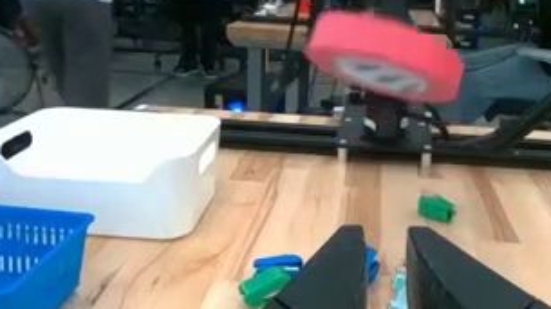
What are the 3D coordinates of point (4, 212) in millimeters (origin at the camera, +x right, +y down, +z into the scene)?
(-202, 43, 462)

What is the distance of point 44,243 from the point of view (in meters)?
0.461

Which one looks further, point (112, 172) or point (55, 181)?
point (112, 172)

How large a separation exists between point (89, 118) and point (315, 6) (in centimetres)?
30.7

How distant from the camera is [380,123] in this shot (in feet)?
2.460

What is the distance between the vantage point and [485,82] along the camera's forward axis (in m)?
2.255

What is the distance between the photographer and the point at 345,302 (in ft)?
0.240

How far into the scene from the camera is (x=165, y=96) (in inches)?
161.10

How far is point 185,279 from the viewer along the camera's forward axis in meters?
0.475

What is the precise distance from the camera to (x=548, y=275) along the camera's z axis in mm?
477

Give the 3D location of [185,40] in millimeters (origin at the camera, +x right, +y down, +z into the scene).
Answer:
(-664, -858, 4485)

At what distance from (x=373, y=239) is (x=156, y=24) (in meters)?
4.425

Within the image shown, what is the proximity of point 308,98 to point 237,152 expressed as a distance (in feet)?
7.886

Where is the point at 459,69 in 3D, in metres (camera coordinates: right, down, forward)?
(0.132, -0.061, 0.407)

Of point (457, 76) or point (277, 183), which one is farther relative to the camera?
point (277, 183)

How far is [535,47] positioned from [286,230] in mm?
1993

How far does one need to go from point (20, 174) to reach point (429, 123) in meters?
0.501

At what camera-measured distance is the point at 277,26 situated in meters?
2.060

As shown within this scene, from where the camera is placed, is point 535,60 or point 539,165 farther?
point 535,60

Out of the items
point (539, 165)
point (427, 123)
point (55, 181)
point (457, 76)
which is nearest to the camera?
point (457, 76)

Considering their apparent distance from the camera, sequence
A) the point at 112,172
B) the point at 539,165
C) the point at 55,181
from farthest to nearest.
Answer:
1. the point at 539,165
2. the point at 112,172
3. the point at 55,181

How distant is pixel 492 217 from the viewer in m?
0.587

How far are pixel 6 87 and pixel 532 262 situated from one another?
377.9 cm
